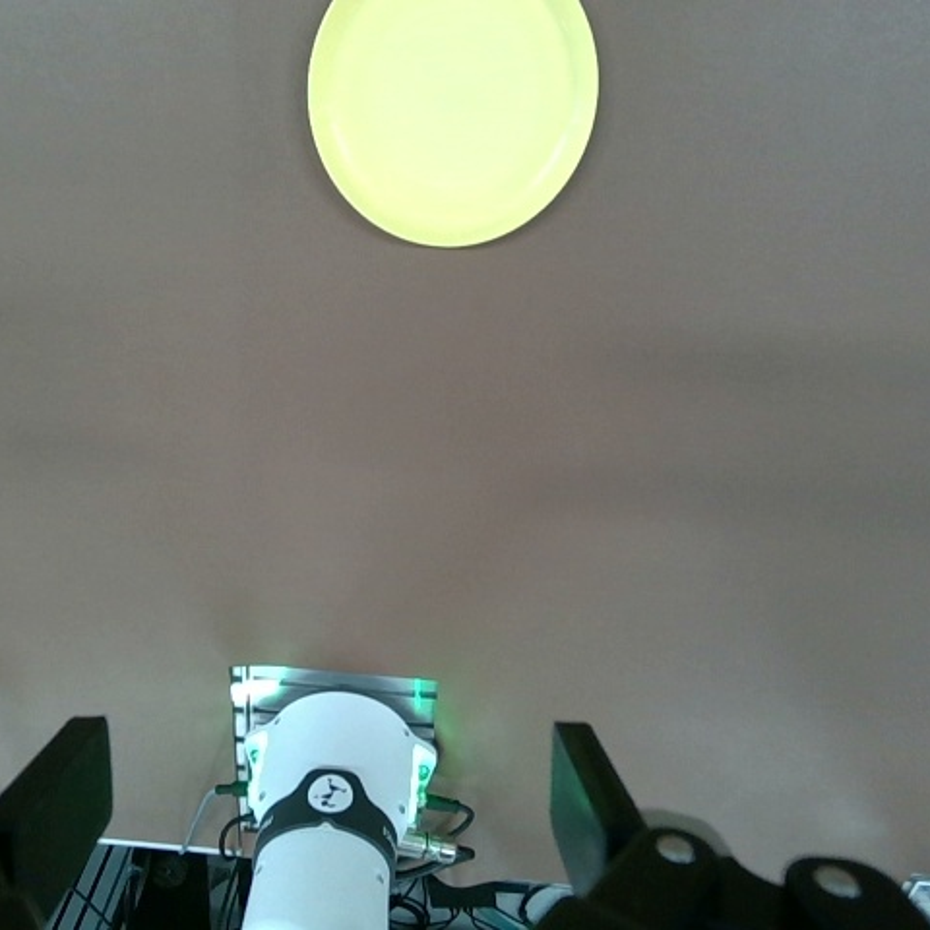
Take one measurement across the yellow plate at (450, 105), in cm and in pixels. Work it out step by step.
Real size ≈ 18.2 cm
Edge pixels: (310, 123), (591, 123)
Size in the image = 591 - 310 = 281 px
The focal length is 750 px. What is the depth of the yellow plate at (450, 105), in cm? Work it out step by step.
Distance from the camera = focal length * real size / size in the image = 750 * 18.2 / 281 = 48.6 cm
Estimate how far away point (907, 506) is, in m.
0.591
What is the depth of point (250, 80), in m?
0.492
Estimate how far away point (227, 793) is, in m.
0.760
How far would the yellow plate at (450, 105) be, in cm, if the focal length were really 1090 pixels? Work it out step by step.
Distance from the camera = focal length * real size / size in the image = 1090 * 18.2 / 281 = 70.6 cm
